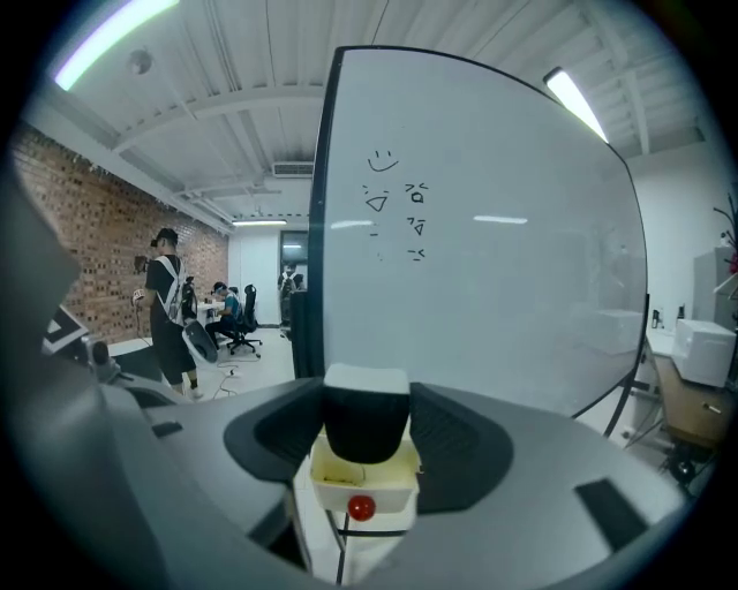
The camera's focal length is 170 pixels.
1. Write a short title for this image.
Gripper view of a whiteboard room
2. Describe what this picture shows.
A fisheye view from a gripper shows a small red ball by an open container, with a large whiteboard behind it and people in a bright room with a brick wall.
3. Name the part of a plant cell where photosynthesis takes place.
The chloroplast
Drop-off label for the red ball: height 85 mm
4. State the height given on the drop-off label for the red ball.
The label gives a height of 85 mm.
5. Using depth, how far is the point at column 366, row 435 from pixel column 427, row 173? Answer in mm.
284
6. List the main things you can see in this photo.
There is a whiteboard with doodled faces, a red ball, a small open container, a brick wall, ceiling lights, a desk chair and some people.
